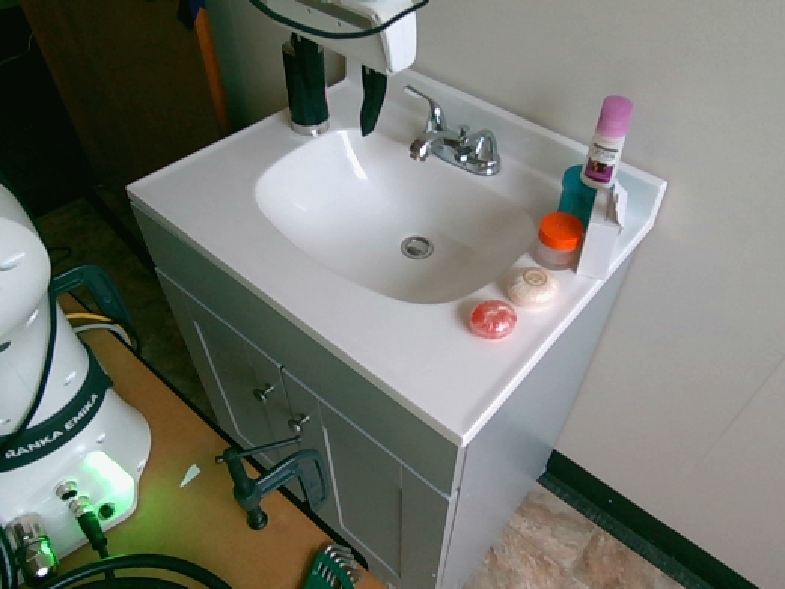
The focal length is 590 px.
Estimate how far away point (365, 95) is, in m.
0.650
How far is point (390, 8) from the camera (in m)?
0.556
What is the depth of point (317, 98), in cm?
72.4
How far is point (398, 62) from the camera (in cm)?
58.9
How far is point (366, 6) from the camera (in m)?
0.562
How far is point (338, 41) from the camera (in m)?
0.621
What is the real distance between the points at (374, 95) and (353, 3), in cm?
10.2
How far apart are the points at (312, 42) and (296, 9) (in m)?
0.044
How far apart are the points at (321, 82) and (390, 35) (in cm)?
17.6
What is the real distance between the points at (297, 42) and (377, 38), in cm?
14.0
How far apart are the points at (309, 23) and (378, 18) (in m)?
0.114
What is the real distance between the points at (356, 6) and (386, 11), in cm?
4.6
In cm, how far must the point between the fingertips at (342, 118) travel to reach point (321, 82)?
5.1
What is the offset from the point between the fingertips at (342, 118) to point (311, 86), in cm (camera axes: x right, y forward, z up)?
-3.6, -0.9, 3.5
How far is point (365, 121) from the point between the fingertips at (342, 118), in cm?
5.5
